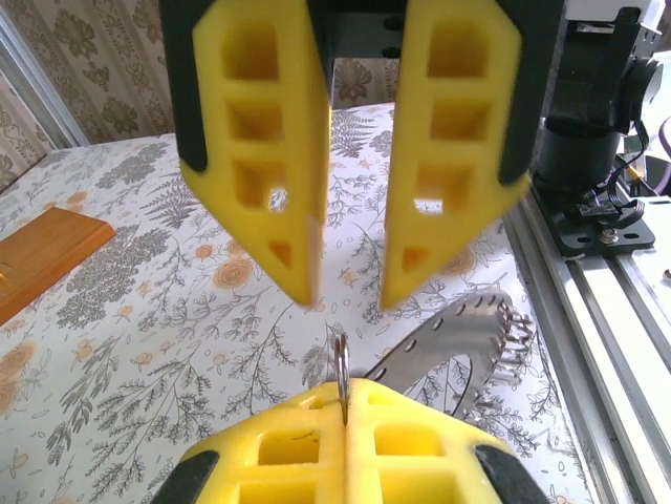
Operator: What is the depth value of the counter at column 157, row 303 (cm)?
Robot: about 37.8 cm
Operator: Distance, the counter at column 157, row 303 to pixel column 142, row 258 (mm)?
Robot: about 81 mm
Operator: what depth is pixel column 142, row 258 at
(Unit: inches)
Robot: about 17.1 in
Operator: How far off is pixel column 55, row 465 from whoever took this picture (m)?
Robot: about 0.278 m
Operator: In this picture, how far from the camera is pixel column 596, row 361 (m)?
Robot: about 0.265 m
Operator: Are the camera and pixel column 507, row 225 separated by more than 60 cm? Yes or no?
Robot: no
